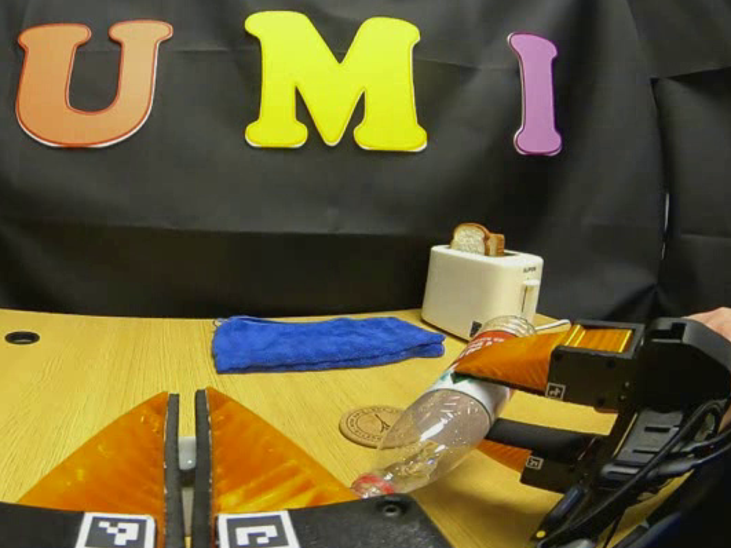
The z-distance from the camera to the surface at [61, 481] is 8.0 cm.
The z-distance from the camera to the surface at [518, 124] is 81.5 cm.
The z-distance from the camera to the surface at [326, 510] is 8.4 cm.
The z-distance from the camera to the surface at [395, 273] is 80.3 cm.
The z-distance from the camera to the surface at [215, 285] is 67.9 cm.
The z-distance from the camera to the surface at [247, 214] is 67.0 cm.
